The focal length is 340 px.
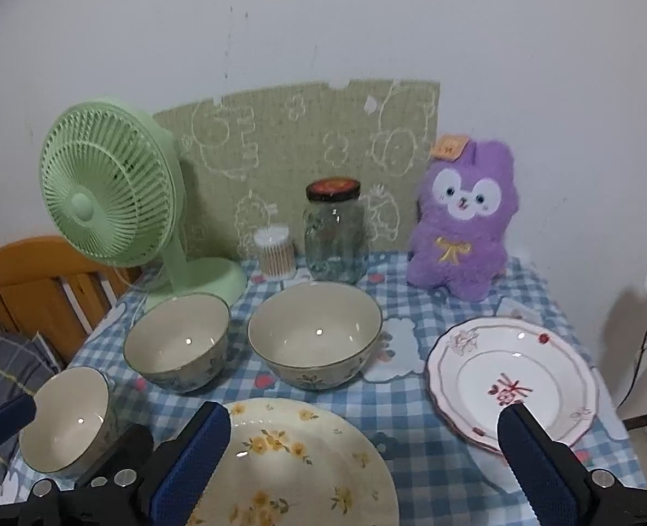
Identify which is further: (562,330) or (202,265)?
(202,265)

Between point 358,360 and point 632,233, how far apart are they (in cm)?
59.9

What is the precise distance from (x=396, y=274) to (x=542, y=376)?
0.858 feet

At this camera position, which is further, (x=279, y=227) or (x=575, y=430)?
(x=279, y=227)

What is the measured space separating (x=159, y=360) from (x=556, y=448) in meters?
0.38

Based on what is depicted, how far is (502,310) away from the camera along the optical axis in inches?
15.32

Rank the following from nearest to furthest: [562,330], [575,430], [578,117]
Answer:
1. [575,430]
2. [562,330]
3. [578,117]

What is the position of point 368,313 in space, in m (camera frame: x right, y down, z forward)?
(0.044, 0.050, 0.326)

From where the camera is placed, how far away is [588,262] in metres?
0.49

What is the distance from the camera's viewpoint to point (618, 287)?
0.50 meters

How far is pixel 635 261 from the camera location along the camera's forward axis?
465mm

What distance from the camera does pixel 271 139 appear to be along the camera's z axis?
0.48m

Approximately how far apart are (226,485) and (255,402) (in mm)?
79

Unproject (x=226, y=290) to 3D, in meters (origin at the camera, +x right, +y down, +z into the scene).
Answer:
(-0.142, 0.038, 0.477)

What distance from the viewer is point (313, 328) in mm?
355

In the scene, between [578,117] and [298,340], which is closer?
[298,340]

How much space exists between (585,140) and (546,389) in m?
0.40

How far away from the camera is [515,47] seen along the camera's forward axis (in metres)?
0.35

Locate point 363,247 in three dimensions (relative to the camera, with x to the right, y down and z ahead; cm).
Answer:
(5.6, -2.3, 47.3)

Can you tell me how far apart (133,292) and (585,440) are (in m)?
0.69

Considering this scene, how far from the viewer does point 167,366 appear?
347 mm

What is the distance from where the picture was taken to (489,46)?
14.30 inches

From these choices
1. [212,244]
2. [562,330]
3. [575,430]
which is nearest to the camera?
[575,430]
